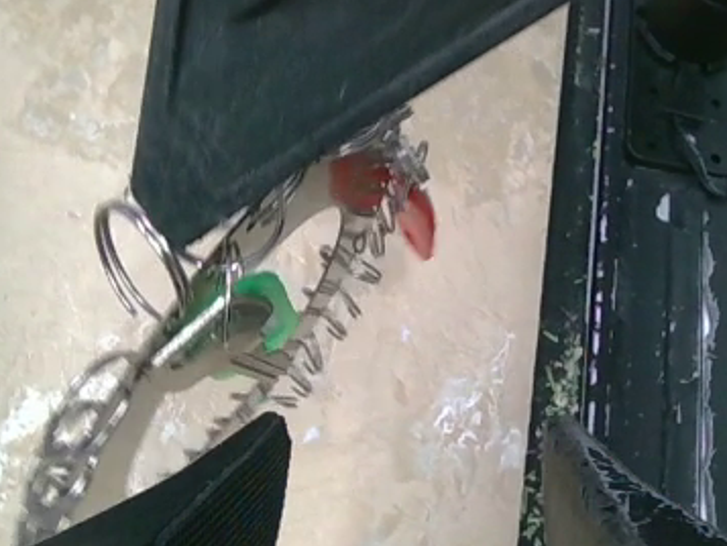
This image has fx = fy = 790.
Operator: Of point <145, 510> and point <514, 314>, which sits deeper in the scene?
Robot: Farther: point <514, 314>
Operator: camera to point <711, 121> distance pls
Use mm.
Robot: Maybe 468 mm.
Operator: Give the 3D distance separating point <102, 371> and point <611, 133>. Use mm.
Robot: It comes to 316 mm.
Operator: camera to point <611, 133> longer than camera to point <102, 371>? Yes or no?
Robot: Yes
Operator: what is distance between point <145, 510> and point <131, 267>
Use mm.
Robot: It comes to 343 mm.
